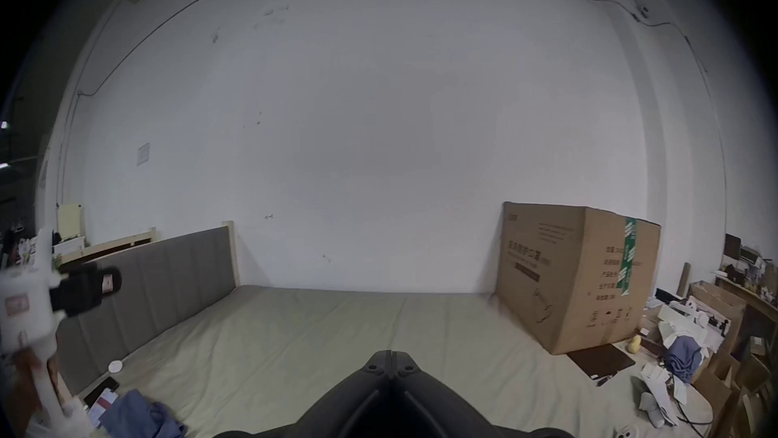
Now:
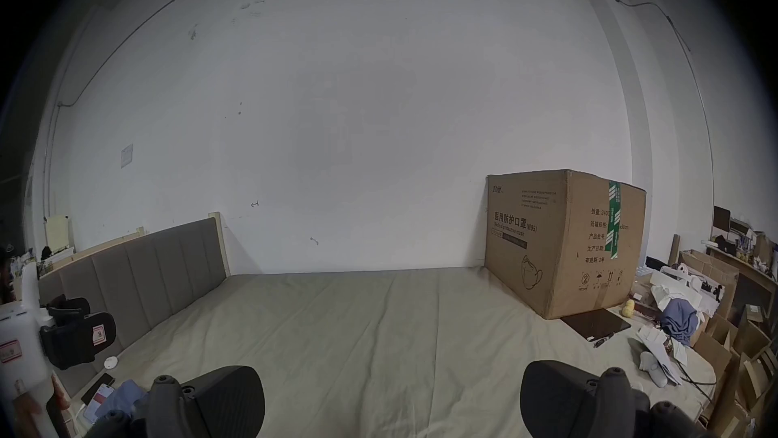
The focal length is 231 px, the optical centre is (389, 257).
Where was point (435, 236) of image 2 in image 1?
[447, 261]
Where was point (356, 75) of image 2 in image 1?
[378, 93]
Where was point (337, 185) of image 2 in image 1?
[353, 204]
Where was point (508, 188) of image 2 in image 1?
[525, 218]
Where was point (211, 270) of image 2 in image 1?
[221, 279]
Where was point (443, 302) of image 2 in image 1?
[452, 332]
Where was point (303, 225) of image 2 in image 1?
[316, 241]
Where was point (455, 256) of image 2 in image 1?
[467, 281]
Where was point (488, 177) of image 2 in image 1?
[505, 204]
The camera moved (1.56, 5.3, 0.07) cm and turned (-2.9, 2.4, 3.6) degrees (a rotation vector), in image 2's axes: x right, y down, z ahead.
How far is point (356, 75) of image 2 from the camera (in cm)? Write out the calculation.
Match in image 1: (378, 93)
Lens distortion: too large to triangulate
Depth by eye ≈ 93.6 cm
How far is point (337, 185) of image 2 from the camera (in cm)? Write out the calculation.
Match in image 1: (353, 204)
Lens distortion: small
With the camera's turn undone = (353, 204) rotated by (2.9, -2.4, -3.6) degrees = (339, 194)
Parallax in y = 194 - 185 = 9 px, too small to triangulate
Depth by eye ≈ 110.2 cm
